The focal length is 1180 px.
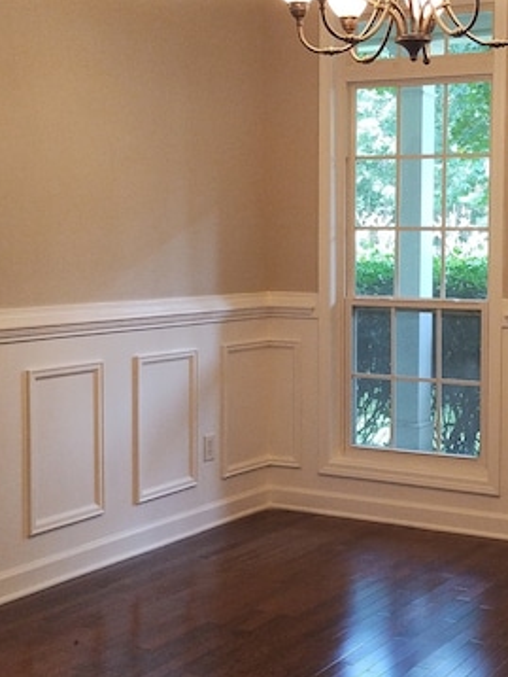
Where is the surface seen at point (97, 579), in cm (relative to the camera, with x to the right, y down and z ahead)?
(-59, 92, 459)

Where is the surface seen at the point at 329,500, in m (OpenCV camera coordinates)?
(0.36, 0.76, 5.57)

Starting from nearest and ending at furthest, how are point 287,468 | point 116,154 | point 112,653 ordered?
point 112,653 → point 116,154 → point 287,468

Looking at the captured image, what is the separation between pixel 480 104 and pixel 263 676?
2740 mm

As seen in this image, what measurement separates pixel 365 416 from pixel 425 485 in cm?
47

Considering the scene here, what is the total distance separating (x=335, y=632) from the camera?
3.97 meters

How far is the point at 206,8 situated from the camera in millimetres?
5141

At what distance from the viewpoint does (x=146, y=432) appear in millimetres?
4945

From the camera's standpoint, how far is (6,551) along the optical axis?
4.34 m

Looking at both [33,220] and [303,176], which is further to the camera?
[303,176]

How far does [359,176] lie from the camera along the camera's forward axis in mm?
5490

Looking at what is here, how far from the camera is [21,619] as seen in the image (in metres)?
4.16

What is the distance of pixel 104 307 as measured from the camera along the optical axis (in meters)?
4.67

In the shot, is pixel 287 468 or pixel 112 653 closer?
pixel 112 653

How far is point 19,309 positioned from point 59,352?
263mm

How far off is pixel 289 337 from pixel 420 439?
0.79m

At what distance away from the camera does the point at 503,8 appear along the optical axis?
4911mm

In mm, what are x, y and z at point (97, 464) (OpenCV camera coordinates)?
(-607, 490, 4697)

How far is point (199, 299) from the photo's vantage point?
519cm

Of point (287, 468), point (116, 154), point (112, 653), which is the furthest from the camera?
point (287, 468)

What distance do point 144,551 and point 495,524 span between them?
5.00 ft

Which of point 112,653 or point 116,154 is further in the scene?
point 116,154

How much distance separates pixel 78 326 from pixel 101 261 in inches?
11.1
